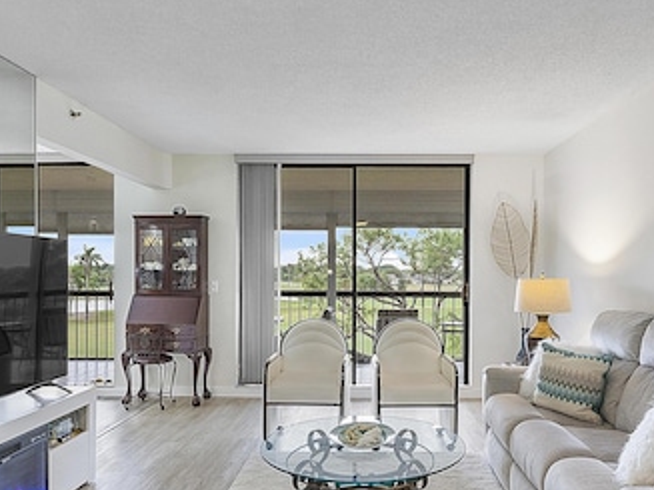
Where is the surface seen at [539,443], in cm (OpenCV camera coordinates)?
(100, 93, 273)

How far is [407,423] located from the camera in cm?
373

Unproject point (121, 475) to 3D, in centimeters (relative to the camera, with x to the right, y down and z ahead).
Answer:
(-132, 148, 389)

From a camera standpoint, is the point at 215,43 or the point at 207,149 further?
the point at 207,149

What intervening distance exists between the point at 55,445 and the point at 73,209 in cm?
429

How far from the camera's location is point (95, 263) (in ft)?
23.6

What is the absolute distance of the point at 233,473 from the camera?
12.5ft

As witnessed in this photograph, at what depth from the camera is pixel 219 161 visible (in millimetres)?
6483

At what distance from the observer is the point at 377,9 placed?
9.38 ft

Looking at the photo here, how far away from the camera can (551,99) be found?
419 centimetres

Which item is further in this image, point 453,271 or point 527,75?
point 453,271

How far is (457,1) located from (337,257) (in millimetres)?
3998

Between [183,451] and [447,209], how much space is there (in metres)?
3.67

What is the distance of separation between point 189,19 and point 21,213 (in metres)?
1.70

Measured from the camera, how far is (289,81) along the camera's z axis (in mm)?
3904

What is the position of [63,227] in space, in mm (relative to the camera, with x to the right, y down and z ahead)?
(-3019, -188, 7219)

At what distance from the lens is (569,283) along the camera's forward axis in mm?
5043

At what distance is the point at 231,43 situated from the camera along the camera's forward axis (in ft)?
10.9

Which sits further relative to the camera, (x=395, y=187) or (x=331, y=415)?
(x=395, y=187)

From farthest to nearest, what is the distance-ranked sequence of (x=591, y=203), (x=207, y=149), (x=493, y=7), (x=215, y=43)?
(x=207, y=149) → (x=591, y=203) → (x=215, y=43) → (x=493, y=7)

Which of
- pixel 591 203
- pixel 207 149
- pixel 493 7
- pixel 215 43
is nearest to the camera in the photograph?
pixel 493 7

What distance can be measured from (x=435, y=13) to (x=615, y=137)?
7.11 feet

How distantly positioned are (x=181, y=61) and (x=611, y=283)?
3.30 m
